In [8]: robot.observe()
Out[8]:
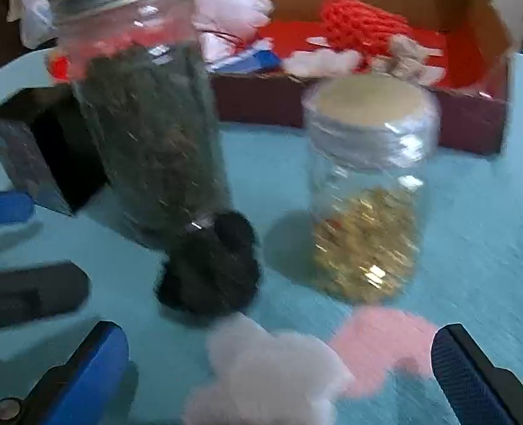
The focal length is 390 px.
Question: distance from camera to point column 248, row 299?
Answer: about 5.6 in

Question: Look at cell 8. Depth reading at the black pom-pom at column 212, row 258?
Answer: about 5.3 in

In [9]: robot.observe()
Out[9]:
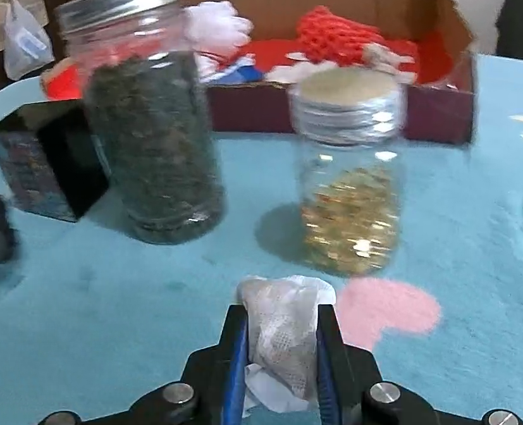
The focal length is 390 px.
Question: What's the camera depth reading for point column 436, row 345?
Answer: about 5.1 in

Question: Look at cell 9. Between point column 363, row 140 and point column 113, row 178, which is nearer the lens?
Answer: point column 363, row 140

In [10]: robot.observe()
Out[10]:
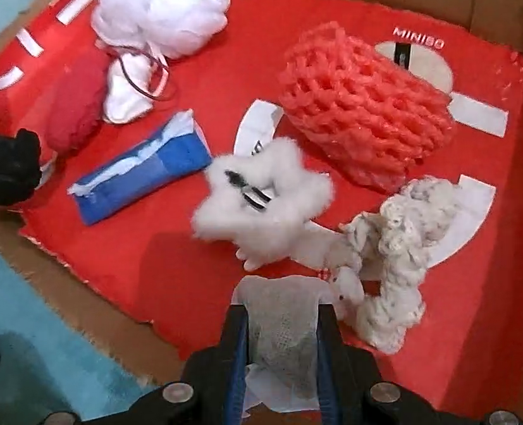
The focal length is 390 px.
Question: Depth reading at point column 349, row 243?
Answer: about 6.1 in

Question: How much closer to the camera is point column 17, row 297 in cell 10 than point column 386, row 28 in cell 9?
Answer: 8.9 in

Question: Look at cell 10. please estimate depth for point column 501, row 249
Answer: about 6.0 in

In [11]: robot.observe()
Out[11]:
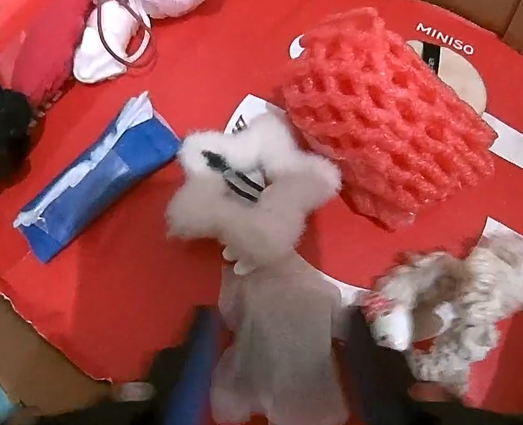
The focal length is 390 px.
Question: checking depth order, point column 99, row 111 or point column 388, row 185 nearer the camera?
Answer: point column 388, row 185

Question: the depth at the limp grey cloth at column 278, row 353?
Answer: about 4.5 in

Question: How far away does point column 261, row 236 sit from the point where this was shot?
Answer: about 5.1 in

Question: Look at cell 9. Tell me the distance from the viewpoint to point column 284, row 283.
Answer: about 5.0 in

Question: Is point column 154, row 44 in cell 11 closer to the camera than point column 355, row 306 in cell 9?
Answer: no

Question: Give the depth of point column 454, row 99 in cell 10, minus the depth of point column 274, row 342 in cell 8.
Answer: 2.5 in

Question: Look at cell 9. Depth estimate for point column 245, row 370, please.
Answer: about 4.2 in

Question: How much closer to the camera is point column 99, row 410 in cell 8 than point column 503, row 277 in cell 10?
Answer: 2.2 in

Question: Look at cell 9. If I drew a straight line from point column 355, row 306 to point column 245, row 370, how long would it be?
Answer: about 2.5 in

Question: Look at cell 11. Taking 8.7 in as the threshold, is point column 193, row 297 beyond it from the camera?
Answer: no

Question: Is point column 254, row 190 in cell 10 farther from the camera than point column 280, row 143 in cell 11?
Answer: yes

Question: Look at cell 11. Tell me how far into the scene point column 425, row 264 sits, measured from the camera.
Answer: about 5.0 in

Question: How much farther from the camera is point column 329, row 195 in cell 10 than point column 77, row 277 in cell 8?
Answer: 1.6 in

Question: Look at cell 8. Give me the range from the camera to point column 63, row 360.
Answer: about 5.6 in

